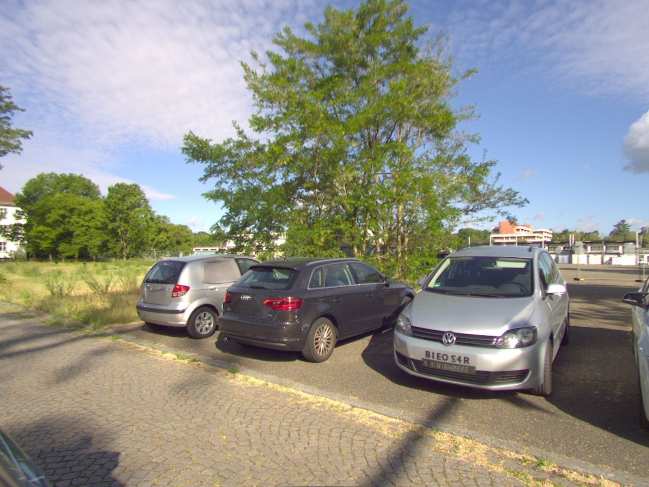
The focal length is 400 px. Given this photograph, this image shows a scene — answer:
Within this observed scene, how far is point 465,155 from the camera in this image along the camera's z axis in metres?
17.1

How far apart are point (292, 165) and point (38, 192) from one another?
83975 millimetres

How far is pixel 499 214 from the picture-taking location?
1441 cm

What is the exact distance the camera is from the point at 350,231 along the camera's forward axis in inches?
573

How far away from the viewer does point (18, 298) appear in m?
13.1

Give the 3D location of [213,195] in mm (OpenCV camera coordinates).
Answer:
(-2874, -1214, 10490)

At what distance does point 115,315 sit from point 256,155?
586cm

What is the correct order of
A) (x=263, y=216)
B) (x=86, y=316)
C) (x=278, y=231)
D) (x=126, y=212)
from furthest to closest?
(x=126, y=212), (x=263, y=216), (x=278, y=231), (x=86, y=316)

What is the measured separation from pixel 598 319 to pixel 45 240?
2964 inches

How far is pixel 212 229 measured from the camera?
41.1 ft

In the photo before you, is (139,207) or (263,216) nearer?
(263,216)

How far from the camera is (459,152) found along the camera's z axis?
64.3 ft

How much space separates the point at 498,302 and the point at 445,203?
375 inches

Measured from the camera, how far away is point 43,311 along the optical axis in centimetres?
1058

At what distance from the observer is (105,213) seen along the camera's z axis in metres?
56.3

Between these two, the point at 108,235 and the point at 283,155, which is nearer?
the point at 283,155

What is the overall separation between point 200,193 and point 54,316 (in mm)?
4499

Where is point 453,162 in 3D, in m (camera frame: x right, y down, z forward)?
(5.30, -3.23, 16.64)

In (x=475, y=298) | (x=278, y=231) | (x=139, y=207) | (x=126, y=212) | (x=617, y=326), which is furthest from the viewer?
(x=139, y=207)

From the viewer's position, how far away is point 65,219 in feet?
212

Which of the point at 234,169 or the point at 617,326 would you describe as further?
the point at 234,169

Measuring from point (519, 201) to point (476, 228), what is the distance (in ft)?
5.52

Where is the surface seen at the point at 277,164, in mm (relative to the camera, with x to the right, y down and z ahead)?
(-1370, -2259, 11877)
